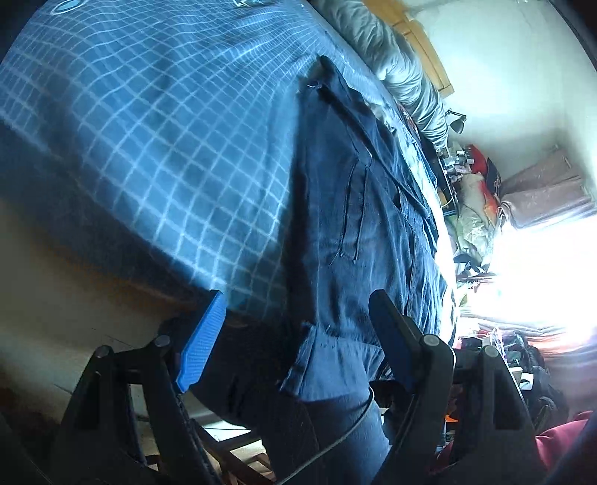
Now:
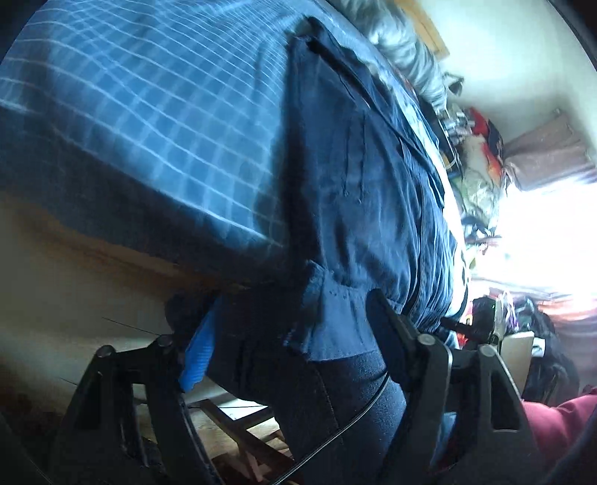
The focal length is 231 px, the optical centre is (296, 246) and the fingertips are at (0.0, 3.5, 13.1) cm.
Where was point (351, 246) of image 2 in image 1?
[343, 303]
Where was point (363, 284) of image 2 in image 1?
[350, 334]
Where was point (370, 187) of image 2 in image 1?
[365, 245]
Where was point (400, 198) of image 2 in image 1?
[392, 253]
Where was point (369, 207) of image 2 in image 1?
[362, 265]
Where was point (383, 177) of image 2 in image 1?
[378, 234]
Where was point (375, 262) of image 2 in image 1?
[363, 315]
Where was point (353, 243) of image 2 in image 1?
[345, 300]
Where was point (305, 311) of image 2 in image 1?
[299, 363]
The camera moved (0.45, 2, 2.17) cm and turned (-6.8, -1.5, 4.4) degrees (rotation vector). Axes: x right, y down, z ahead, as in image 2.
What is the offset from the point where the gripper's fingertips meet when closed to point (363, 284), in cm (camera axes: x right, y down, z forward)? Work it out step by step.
Match in image 1: (350, 334)
Lens distortion: too large to triangulate
Depth ≈ 14.3 cm
Right of the camera ≈ 4.3 cm
Down from the camera ≈ 2.5 cm
From the fingertips = (right, down, depth) - fingertips = (4.3, 2.5, 14.3) - (0.0, 3.5, 13.1) = (4.3, -1.0, 1.2) cm
Would the fingertips close on that exact spot? maybe
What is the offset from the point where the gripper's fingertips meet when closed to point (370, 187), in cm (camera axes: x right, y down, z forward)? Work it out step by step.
Match in image 1: (365, 245)
Lens distortion: too large to triangulate
Depth ≈ 18.3 cm
Right of the camera ≈ 6.2 cm
Down from the camera ≈ -5.0 cm
From the fingertips = (right, down, depth) - fingertips = (6.2, -5.0, 18.3) - (0.0, 3.5, 13.1) = (6.2, -8.5, 5.2) cm
Would the fingertips close on that exact spot? no
